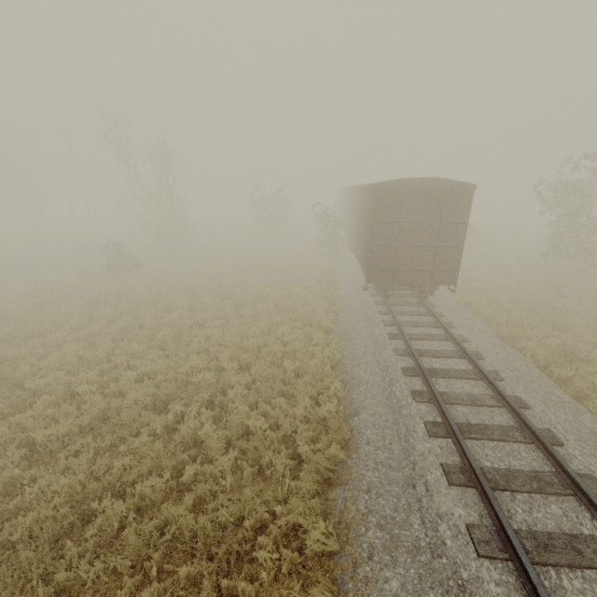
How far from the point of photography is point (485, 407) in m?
6.78

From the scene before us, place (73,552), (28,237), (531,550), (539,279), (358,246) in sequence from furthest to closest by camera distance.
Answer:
(28,237)
(539,279)
(358,246)
(73,552)
(531,550)

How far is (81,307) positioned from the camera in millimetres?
13328

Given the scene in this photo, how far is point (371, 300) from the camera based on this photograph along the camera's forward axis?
43.4 ft

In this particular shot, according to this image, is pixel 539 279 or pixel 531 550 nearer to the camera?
pixel 531 550

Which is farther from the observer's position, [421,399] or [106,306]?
[106,306]

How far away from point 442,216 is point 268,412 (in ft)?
29.1

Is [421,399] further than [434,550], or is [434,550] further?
[421,399]

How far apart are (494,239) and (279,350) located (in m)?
30.7

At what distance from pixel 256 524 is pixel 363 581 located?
1874mm

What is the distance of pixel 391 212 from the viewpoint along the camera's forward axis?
35.7ft

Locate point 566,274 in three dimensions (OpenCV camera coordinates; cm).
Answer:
(1582, -140, 1761)

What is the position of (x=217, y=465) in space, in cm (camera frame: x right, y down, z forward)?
(-161, 334, 595)

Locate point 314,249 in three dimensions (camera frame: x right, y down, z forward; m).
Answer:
(1.45, -4.36, 26.56)

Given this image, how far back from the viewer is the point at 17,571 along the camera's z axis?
4.02 meters

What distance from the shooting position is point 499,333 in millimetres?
10648

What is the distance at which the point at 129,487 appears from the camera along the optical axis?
573cm

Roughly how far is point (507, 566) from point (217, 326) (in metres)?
10.2

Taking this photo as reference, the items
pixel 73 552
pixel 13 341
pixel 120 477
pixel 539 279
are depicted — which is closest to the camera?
pixel 73 552

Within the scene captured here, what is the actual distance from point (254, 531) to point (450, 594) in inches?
115

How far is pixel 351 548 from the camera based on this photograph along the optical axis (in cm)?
440

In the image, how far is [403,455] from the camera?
5734 millimetres
